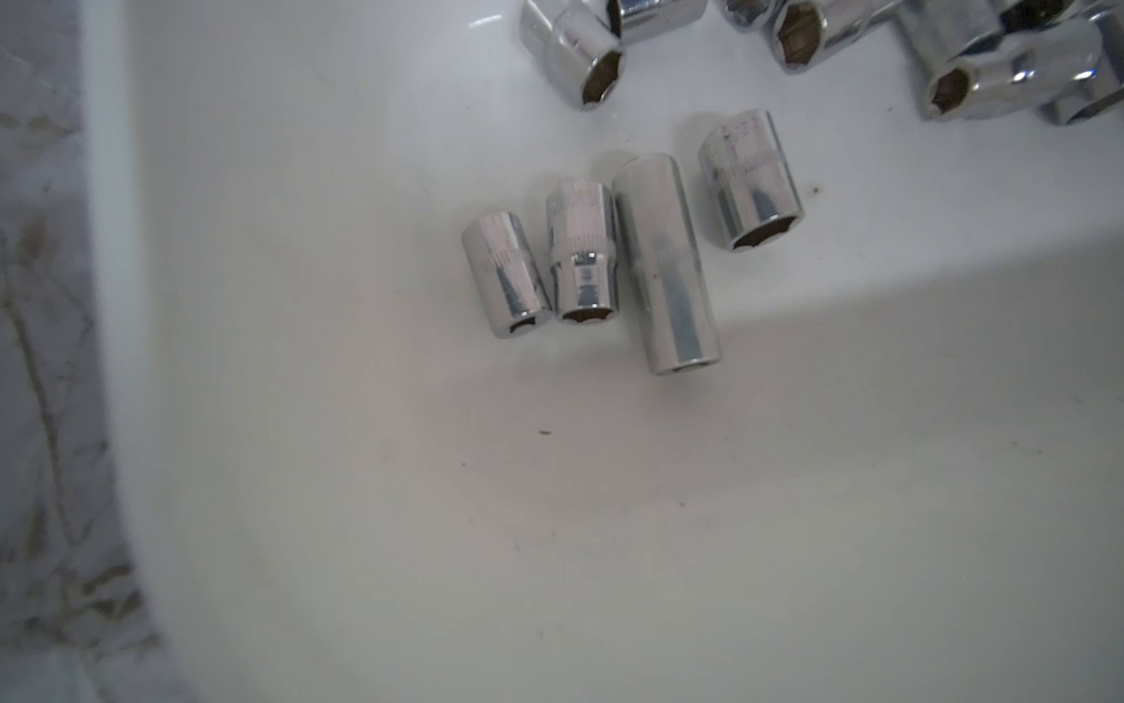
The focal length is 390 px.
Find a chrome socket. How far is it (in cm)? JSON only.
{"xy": [657, 235], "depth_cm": 9.3}
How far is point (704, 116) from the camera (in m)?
0.105
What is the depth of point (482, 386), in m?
0.099
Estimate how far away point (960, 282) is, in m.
0.096
